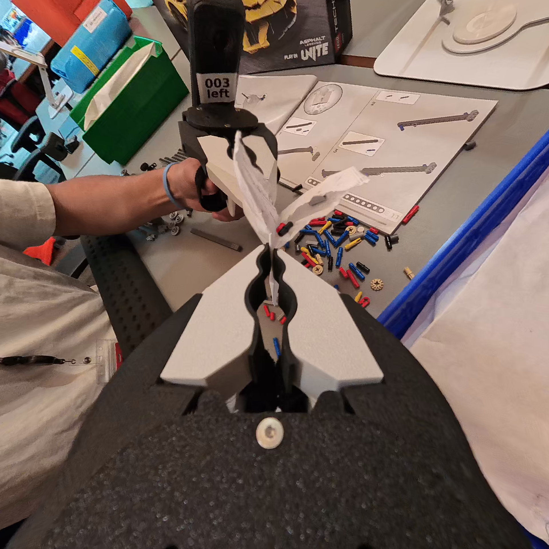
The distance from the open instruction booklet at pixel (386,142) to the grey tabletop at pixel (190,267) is 13.4 in.
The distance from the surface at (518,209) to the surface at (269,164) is 7.8 in.
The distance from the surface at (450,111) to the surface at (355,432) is 15.1 in.
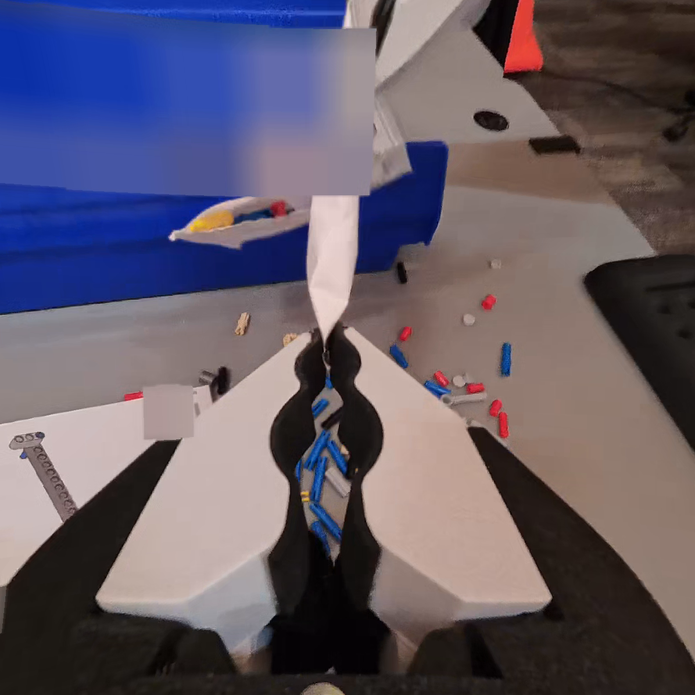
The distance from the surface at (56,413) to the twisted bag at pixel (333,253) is 7.7 in.
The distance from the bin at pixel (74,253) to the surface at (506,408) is 10.2 in.
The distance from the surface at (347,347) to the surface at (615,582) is 3.1 in.
